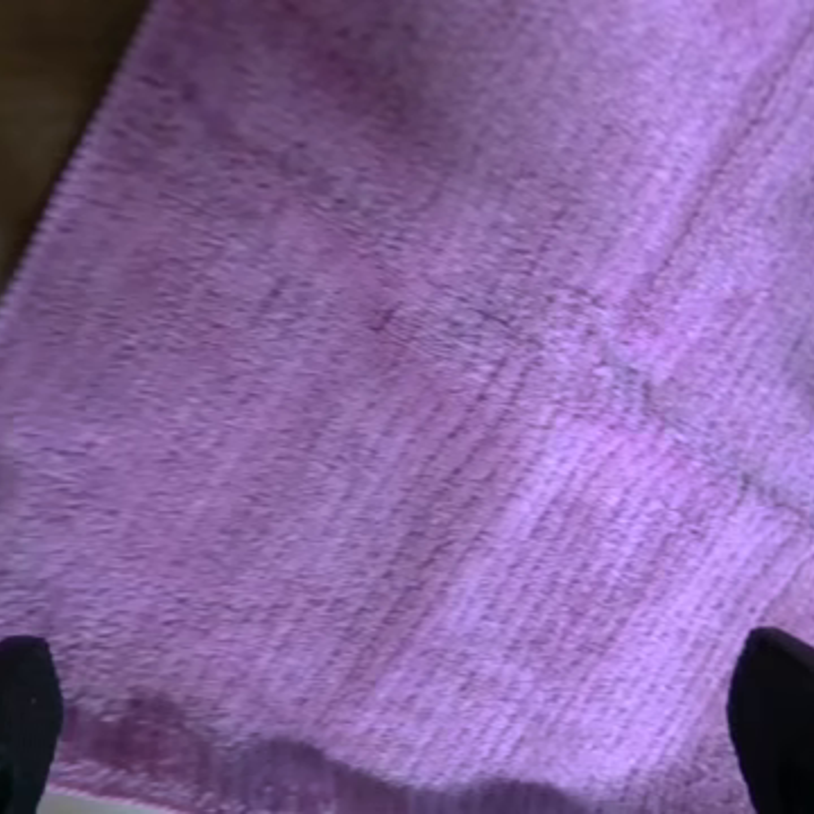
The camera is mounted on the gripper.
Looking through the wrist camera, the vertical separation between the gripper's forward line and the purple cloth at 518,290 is 1.5 cm up.
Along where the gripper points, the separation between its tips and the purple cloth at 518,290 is 11.7 cm.
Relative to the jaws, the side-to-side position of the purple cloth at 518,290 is 3.7 cm right.
